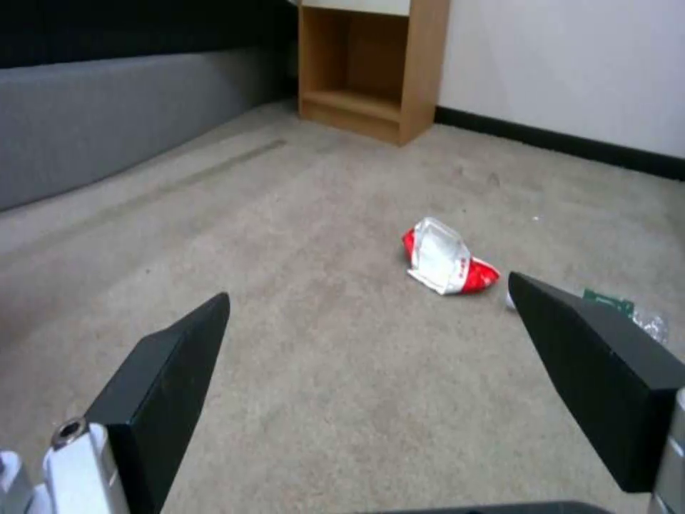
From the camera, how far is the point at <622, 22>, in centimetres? 98.0cm
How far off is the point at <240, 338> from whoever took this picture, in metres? 0.455m
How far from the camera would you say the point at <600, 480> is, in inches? 13.6in
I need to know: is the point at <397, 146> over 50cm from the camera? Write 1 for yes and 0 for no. 1
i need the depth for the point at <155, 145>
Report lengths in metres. 0.901m
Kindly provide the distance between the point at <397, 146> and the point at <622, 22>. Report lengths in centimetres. 66.9cm
